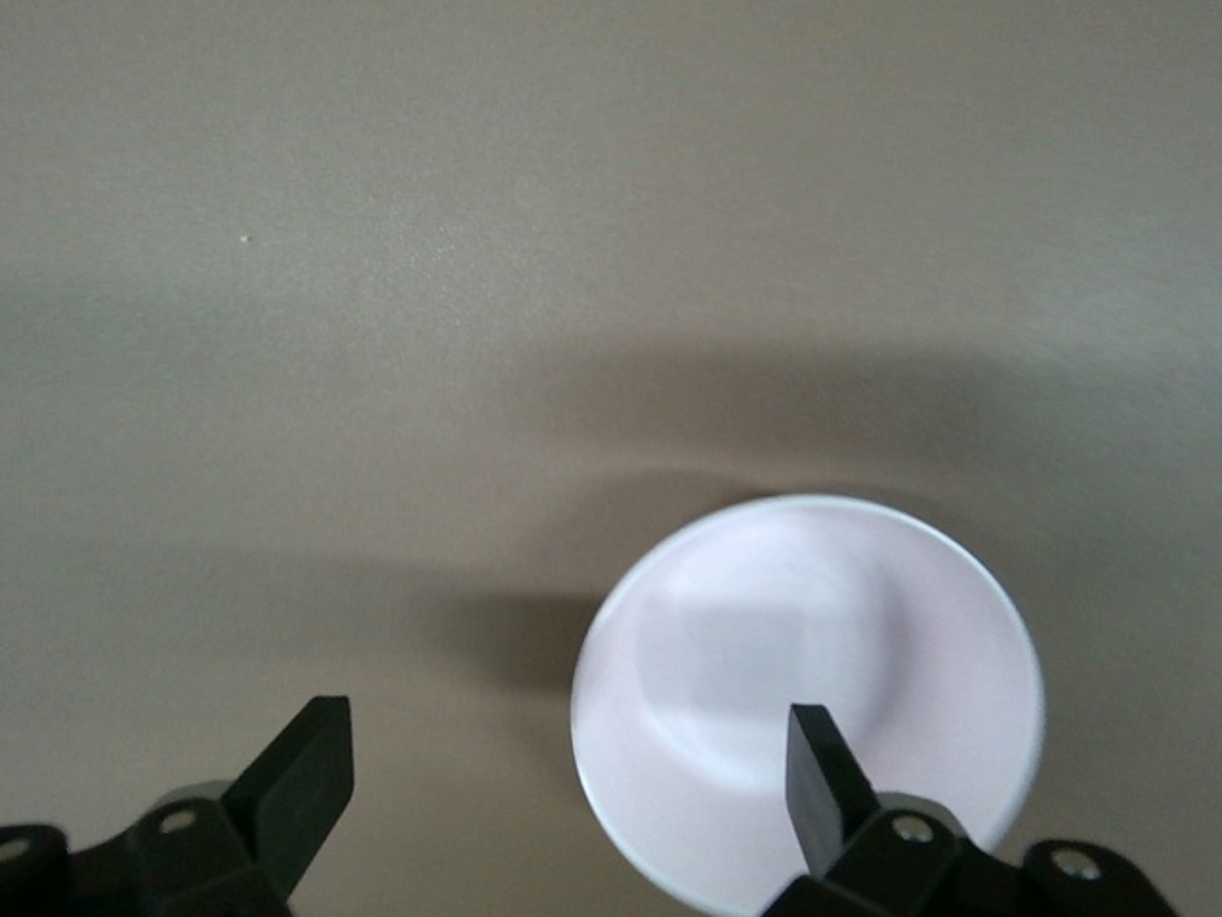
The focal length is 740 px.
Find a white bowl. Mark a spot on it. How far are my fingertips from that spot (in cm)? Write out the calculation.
Where the fingertips would meet: pixel (570, 746), depth ~ 16.4 cm
White bowl: pixel (778, 602), depth ~ 22.7 cm
Ahead = object depth - fingertip depth = 22.7 - 16.4 = 6.3 cm
Right of the fingertips ~ 6.0 cm
Down from the fingertips ~ -2.1 cm
Distance = sqrt(ahead**2 + right**2 + down**2) = sqrt(6.3**2 + 6.0**2 + (-2.1)**2) = 8.9 cm
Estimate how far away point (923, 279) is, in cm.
21.4
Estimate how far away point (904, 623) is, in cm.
22.2
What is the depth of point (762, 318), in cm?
21.7
